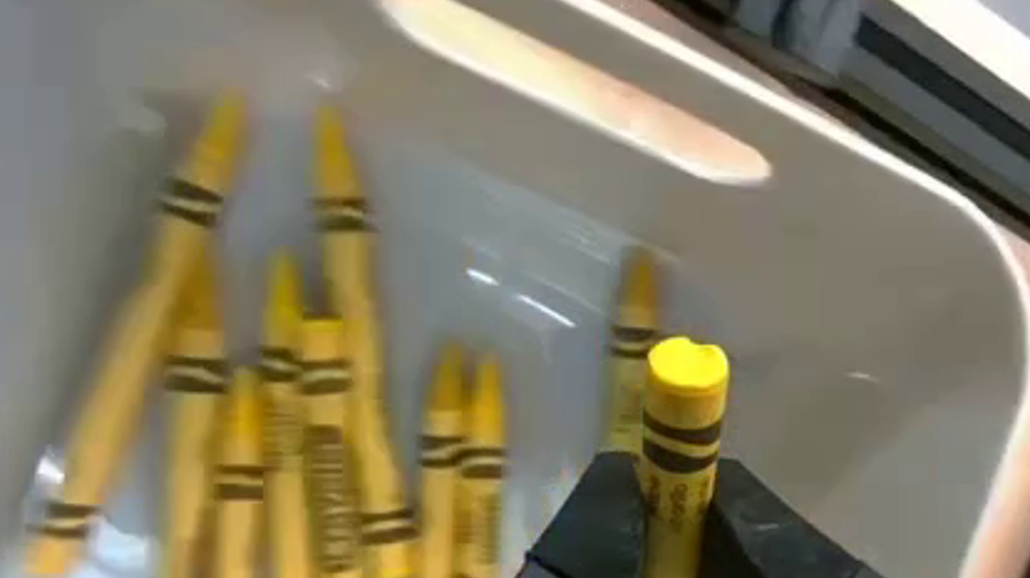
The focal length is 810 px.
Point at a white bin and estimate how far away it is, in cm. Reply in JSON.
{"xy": [78, 28], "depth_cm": 14.0}
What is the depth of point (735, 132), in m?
0.11
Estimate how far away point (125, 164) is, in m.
0.14
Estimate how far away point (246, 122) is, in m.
0.15
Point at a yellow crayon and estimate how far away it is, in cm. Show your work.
Pixel: (192, 197)
Edges: (43, 576), (232, 98)
Size in pixels = sqrt((232 - 43)^2 + (576 - 98)^2) = 514 px
Actual size: about 9.3 cm
Depth = focal length * actual size / size in pixels = 810 * 9.3 / 514 = 14.7 cm
